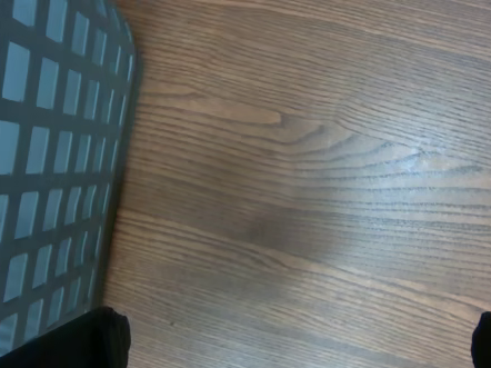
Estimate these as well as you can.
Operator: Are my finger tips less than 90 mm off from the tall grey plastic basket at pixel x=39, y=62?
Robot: no
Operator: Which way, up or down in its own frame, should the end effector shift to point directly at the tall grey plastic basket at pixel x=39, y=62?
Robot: up
